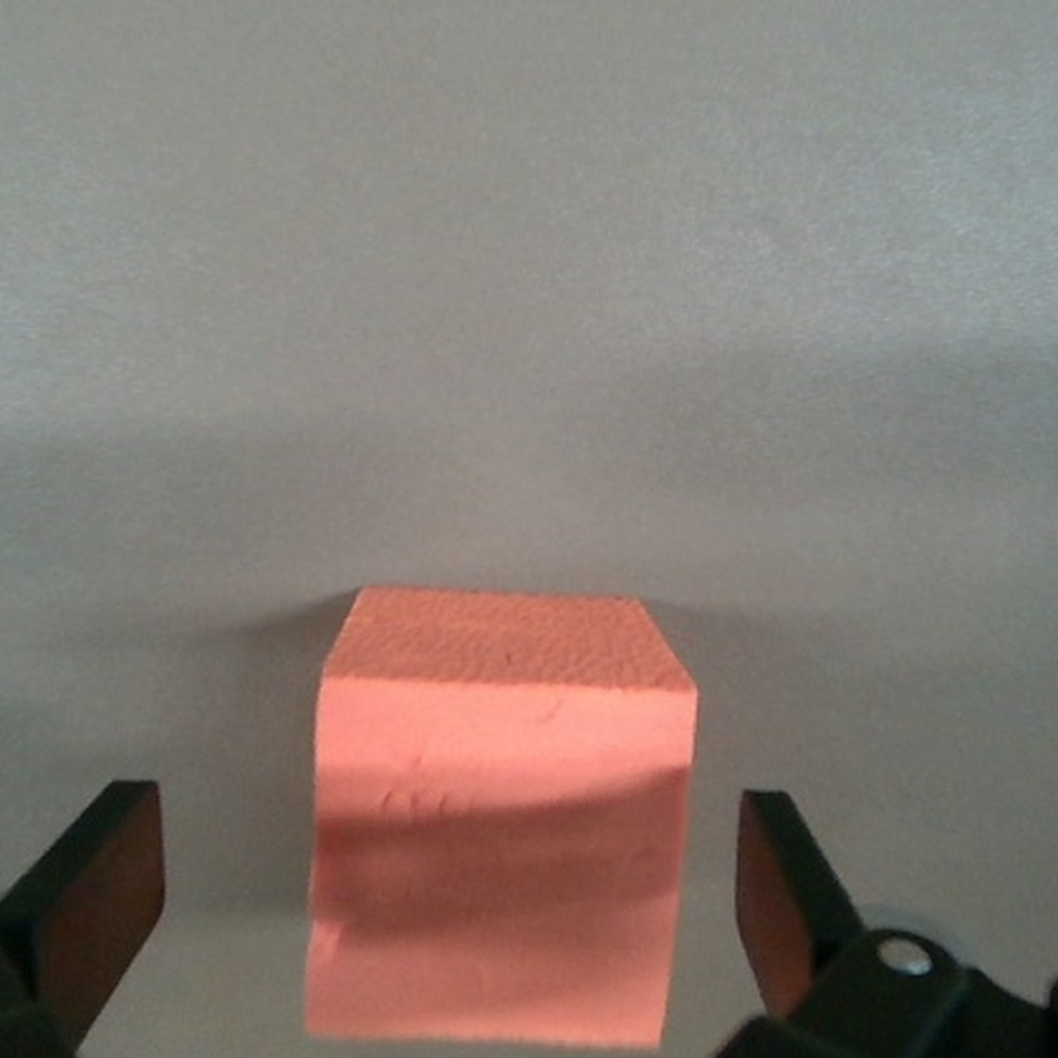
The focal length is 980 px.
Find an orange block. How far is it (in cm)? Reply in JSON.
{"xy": [501, 736], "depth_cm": 15.2}
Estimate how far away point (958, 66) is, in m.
0.20
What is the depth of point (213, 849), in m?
0.21
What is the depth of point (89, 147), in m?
0.20
